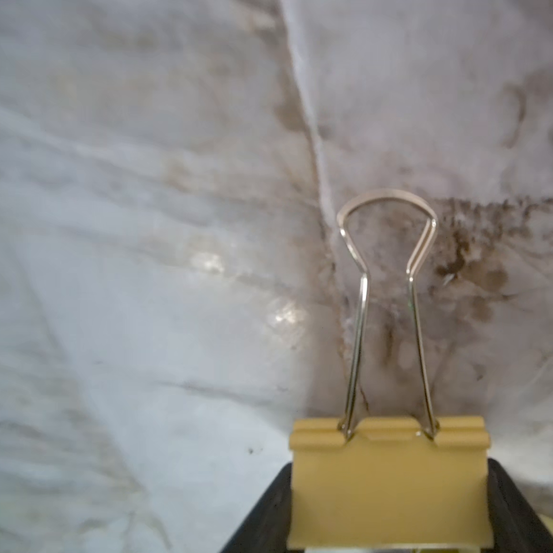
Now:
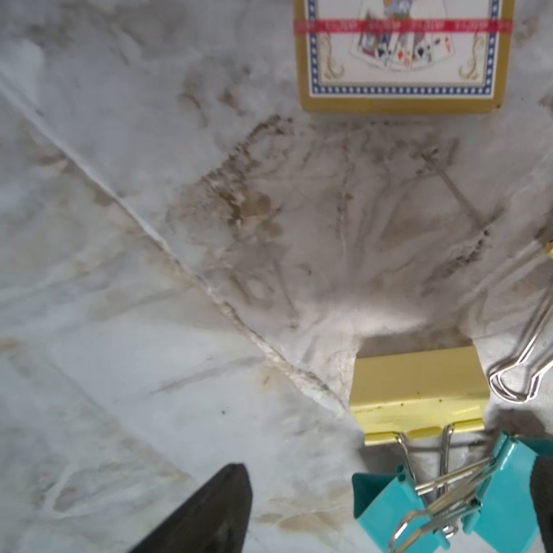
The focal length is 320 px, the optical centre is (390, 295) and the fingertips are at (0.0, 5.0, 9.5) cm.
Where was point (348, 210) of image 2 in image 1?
out of view
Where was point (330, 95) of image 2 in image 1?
out of view
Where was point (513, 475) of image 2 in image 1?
out of view
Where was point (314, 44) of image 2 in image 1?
out of view
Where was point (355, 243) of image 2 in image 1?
[549, 381]
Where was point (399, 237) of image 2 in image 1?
out of view
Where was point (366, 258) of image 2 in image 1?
[547, 400]
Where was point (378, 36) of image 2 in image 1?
out of view
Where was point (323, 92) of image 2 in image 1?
out of view
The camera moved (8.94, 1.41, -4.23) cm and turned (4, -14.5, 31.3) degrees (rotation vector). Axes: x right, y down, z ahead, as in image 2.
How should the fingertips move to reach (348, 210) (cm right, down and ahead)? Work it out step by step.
Match in image 1: out of view, so can't triangulate
Depth by eye ≈ 11.8 cm
Right of the camera ≈ -1.6 cm
Down from the camera ≈ -2.9 cm
From the fingertips = (right, down, depth) − fingertips = (-1.6, -2.9, 11.8) − (0.0, 5.0, 9.5) = (-1.6, -7.9, 2.3) cm
Between the fingers? no
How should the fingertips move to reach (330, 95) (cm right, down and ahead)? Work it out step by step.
Match in image 1: out of view, so can't triangulate
Depth by eye ≈ 9.1 cm
Right of the camera ≈ -1.7 cm
Down from the camera ≈ -5.4 cm
From the fingertips = (right, down, depth) − fingertips = (-1.7, -5.4, 9.1) − (0.0, 5.0, 9.5) = (-1.7, -10.4, -0.4) cm
Between the fingers? no
